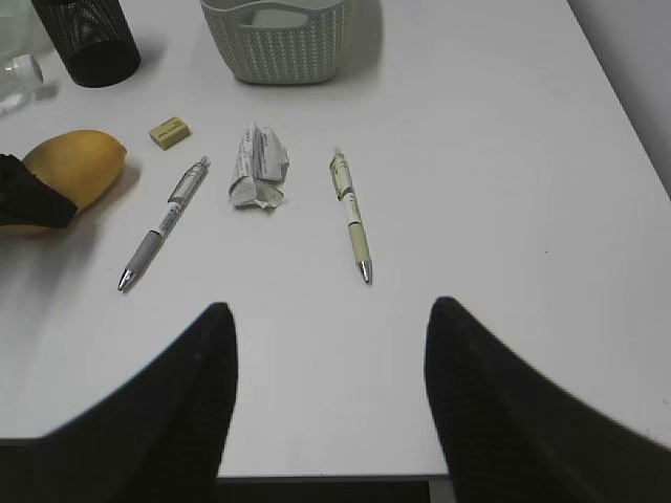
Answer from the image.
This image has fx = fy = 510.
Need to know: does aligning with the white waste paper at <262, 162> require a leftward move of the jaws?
yes
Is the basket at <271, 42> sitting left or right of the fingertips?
left
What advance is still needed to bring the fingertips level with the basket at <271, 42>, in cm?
42.0 centimetres
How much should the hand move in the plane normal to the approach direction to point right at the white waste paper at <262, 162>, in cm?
5.4 centimetres to the left, 5.6 centimetres down
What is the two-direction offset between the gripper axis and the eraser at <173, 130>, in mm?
144 millimetres to the left, 42 millimetres down
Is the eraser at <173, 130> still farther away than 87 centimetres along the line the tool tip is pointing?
no
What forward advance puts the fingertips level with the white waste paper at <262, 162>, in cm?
32.9 centimetres
